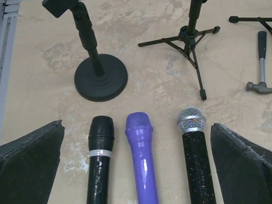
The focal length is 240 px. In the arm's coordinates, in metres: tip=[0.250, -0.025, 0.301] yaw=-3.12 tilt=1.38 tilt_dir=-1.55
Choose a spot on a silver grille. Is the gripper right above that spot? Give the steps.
Silver grille: pixel (191, 119)
Spot straight below the gripper: (147, 189)
Offset right in the picture ≈ 0.075 m
Offset up in the picture ≈ 0.107 m
Picture right, in the arm's axes = (cos(yaw), sin(yaw)) = (cos(-3.12), sin(-3.12)) = (-1.000, -0.022)
Picture up, in the arm's axes = (-sin(yaw), cos(yaw)) = (0.022, -1.000)
Move = offset right * picture right + offset up * picture up = 0.075 * (-1.000, -0.022) + 0.107 * (0.022, -1.000) = (-0.073, -0.109) m
New position = tip + move = (0.250, -0.025) + (-0.073, -0.109) = (0.177, -0.134) m
Distance to move = sqrt((-0.073)^2 + (-0.109)^2) = 0.131 m
Lined up (within 0.02 m)? 0.131 >= 0.02, so no
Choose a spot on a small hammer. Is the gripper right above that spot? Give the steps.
Small hammer: pixel (262, 66)
Spot straight below the gripper: (147, 189)
Offset right in the picture ≈ 0.241 m
Offset up in the picture ≈ 0.243 m
Picture right, in the arm's axes = (cos(yaw), sin(yaw)) = (cos(-3.12), sin(-3.12)) = (-1.000, -0.022)
Picture up, in the arm's axes = (-sin(yaw), cos(yaw)) = (0.022, -1.000)
Move = offset right * picture right + offset up * picture up = 0.241 * (-1.000, -0.022) + 0.243 * (0.022, -1.000) = (-0.236, -0.248) m
New position = tip + move = (0.250, -0.025) + (-0.236, -0.248) = (0.014, -0.273) m
Distance to move = sqrt((-0.236)^2 + (-0.248)^2) = 0.342 m
Lined up (within 0.02 m)? 0.342 >= 0.02, so no
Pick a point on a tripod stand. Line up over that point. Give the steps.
Tripod stand: pixel (192, 19)
Spot straight below the gripper: (147, 189)
Offset right in the picture ≈ 0.082 m
Offset up in the picture ≈ 0.267 m
Picture right, in the arm's axes = (cos(yaw), sin(yaw)) = (cos(-3.12), sin(-3.12)) = (-1.000, -0.022)
Picture up, in the arm's axes = (-sin(yaw), cos(yaw)) = (0.022, -1.000)
Move = offset right * picture right + offset up * picture up = 0.082 * (-1.000, -0.022) + 0.267 * (0.022, -1.000) = (-0.076, -0.269) m
New position = tip + move = (0.250, -0.025) + (-0.076, -0.269) = (0.174, -0.294) m
Distance to move = sqrt((-0.076)^2 + (-0.269)^2) = 0.280 m
Lined up before moving (within 0.02 m)? 0.280 >= 0.02, so no
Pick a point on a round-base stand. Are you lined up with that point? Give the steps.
Round-base stand: pixel (99, 77)
Spot straight below the gripper: (147, 189)
Offset right in the picture ≈ -0.095 m
Offset up in the picture ≈ 0.212 m
Picture right, in the arm's axes = (cos(yaw), sin(yaw)) = (cos(-3.12), sin(-3.12)) = (-1.000, -0.022)
Picture up, in the arm's axes = (-sin(yaw), cos(yaw)) = (0.022, -1.000)
Move = offset right * picture right + offset up * picture up = -0.095 * (-1.000, -0.022) + 0.212 * (0.022, -1.000) = (0.100, -0.210) m
New position = tip + move = (0.250, -0.025) + (0.100, -0.210) = (0.350, -0.235) m
Distance to move = sqrt(0.100^2 + (-0.210)^2) = 0.233 m
Lined up (within 0.02 m)? 0.233 >= 0.02, so no
